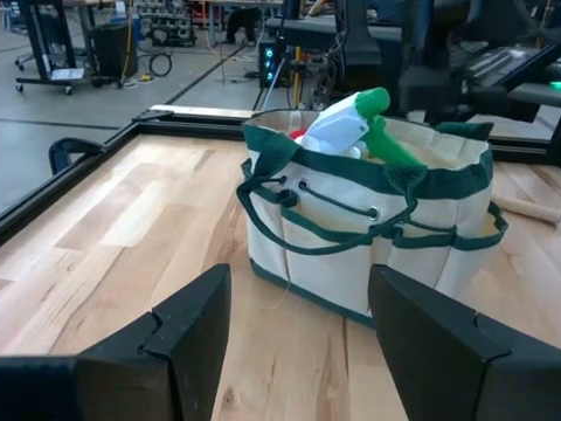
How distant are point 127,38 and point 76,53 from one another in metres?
0.606

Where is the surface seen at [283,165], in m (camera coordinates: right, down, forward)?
(0.002, -0.032, 0.271)

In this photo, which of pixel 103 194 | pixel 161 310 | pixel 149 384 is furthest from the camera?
pixel 103 194

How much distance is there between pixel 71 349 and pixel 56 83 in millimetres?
4287

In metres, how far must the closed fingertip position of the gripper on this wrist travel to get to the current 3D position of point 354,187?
0.155

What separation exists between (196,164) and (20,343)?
351 mm

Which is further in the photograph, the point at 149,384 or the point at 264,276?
the point at 264,276

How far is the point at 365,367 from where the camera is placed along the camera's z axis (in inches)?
11.30

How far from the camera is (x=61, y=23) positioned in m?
3.609

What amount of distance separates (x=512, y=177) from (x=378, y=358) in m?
0.443

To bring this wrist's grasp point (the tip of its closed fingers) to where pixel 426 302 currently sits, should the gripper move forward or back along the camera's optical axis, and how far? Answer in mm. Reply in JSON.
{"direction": "back", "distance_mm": 29}

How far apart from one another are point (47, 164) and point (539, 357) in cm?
291.2

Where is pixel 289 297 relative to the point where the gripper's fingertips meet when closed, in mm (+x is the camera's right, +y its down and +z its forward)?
(1, 60, 237)

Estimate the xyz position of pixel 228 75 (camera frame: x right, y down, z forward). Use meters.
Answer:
(-0.630, -1.620, 4.530)

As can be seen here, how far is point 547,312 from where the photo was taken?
0.346m

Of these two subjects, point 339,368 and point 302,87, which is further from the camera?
point 302,87

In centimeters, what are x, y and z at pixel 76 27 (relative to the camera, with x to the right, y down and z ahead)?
(-227.5, -203.8, 411.5)

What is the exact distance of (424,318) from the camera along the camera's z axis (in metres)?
0.076

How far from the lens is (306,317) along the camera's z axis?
1.072 feet

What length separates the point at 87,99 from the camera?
11.841ft

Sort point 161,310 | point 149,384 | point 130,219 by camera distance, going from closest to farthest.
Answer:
point 149,384
point 161,310
point 130,219

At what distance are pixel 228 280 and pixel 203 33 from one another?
613.4 centimetres

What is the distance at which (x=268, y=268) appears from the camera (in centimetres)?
34.2

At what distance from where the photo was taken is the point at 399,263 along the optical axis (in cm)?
27.1

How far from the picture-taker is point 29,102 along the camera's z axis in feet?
11.368

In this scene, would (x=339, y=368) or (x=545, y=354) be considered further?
(x=339, y=368)

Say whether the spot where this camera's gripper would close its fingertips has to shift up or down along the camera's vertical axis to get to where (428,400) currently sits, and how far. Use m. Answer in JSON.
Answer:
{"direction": "down", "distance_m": 0.018}
